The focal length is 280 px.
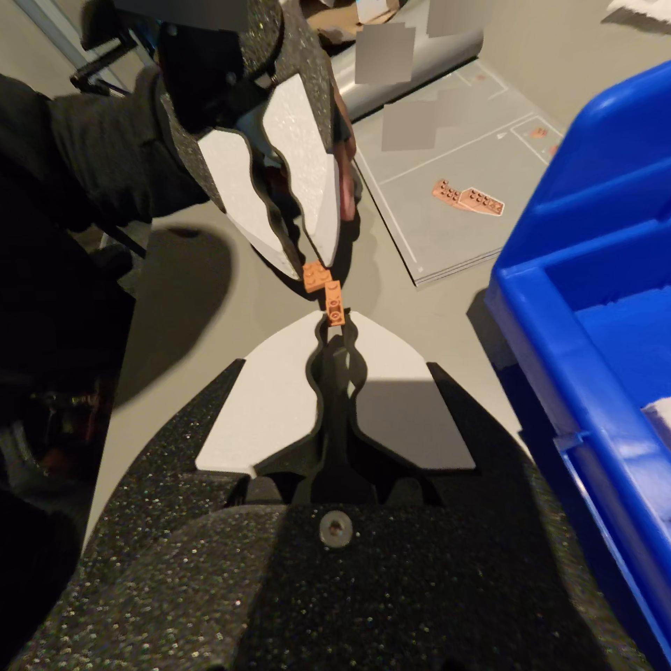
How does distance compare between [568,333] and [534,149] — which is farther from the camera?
[534,149]

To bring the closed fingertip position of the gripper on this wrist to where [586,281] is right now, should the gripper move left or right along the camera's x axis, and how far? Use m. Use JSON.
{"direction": "right", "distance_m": 0.105}

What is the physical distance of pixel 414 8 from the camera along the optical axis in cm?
31.1

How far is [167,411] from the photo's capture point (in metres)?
0.199

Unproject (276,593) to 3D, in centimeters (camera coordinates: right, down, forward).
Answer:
(-0.9, 3.9, 4.2)

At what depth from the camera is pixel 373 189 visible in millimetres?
217

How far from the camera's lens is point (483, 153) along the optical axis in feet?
0.646

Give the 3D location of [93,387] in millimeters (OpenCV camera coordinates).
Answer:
(-195, 42, 226)

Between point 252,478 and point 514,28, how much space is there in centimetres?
39.1

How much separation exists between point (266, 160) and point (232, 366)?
0.575 ft

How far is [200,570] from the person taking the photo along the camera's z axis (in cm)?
4.4

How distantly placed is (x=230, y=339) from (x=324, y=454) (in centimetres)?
10.9

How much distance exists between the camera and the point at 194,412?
76 millimetres

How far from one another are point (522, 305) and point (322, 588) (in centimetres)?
10.4

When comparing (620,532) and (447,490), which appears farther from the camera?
(620,532)

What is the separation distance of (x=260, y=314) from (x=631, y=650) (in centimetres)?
20.4

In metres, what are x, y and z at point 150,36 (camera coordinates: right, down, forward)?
(-0.291, -0.468, 0.441)

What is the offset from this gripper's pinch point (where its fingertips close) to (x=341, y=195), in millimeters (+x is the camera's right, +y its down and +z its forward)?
(4, -76, 28)

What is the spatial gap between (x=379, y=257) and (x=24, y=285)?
255mm

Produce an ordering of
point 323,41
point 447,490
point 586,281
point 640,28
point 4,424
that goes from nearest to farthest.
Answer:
point 447,490 < point 586,281 < point 4,424 < point 640,28 < point 323,41

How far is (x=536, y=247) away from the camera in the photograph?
0.100 metres

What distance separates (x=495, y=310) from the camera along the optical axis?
0.122 m

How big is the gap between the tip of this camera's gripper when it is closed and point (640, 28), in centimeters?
30.6

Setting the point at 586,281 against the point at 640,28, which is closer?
the point at 586,281

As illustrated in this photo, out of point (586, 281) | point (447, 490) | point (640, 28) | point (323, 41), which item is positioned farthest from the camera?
point (323, 41)

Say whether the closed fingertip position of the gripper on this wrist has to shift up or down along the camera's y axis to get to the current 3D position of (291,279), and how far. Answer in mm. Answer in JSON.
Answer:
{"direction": "up", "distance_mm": 33}

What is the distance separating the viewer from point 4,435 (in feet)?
0.556
